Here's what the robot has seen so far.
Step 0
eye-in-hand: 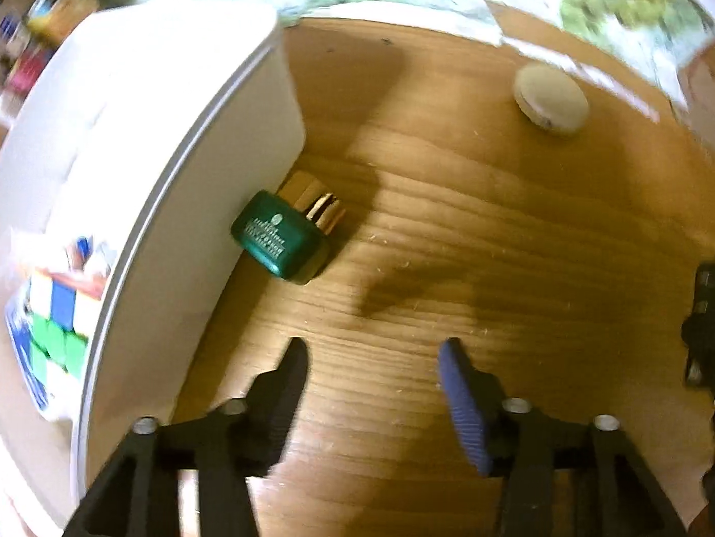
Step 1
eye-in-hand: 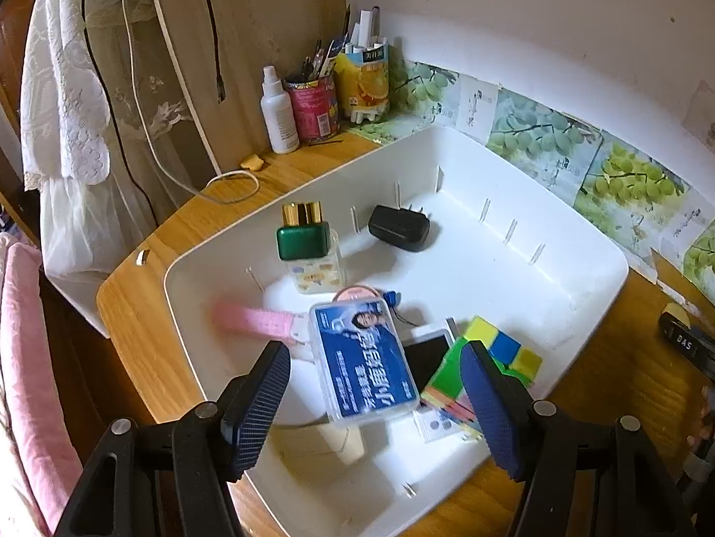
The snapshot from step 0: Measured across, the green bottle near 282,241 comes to 2 inches.
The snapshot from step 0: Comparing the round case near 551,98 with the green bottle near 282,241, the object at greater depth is the round case.
